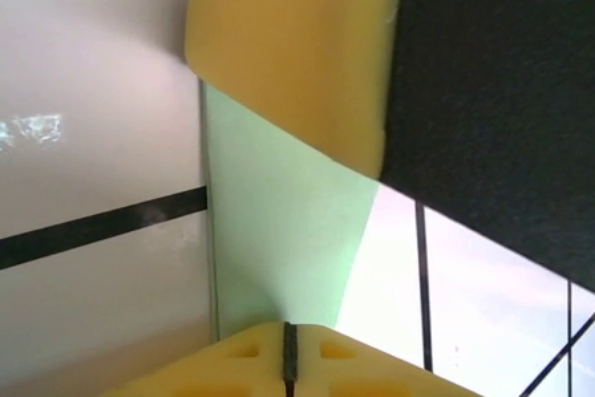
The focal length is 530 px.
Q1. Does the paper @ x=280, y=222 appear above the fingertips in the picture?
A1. Yes

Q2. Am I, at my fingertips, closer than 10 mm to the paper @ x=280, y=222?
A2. No

